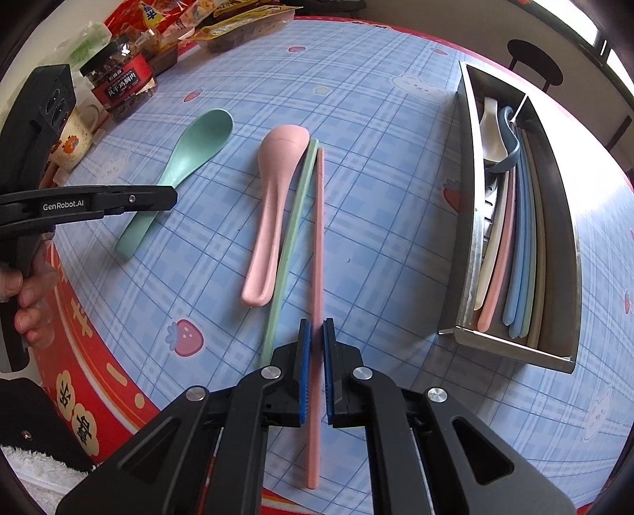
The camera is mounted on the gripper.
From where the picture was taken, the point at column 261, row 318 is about 136 millimeters away.
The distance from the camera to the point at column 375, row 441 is 51 millimeters.
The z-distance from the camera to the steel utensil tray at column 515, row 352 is 78 millimeters.
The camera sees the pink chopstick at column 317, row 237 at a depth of 146 millimeters.
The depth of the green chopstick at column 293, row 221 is 147 millimeters.
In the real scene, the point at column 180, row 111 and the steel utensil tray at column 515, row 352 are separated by 370 millimeters, point to point.
